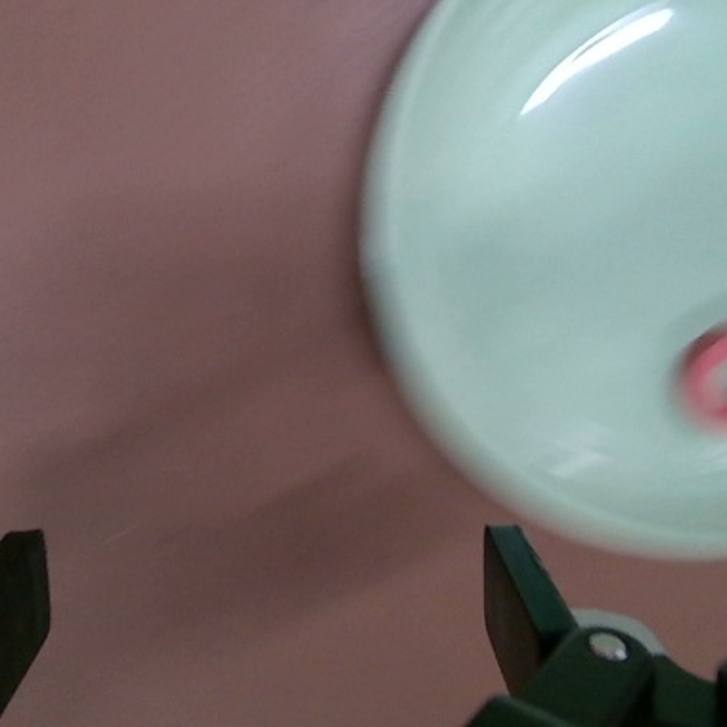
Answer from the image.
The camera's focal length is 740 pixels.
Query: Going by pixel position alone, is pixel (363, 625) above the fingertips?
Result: no
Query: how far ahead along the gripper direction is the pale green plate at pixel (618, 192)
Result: about 6 centimeters
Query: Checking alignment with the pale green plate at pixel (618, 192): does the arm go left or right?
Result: right
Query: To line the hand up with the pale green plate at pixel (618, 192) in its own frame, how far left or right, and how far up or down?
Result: right by 10 centimeters and up by 8 centimeters
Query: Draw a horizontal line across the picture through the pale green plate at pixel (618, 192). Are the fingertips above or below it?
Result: below
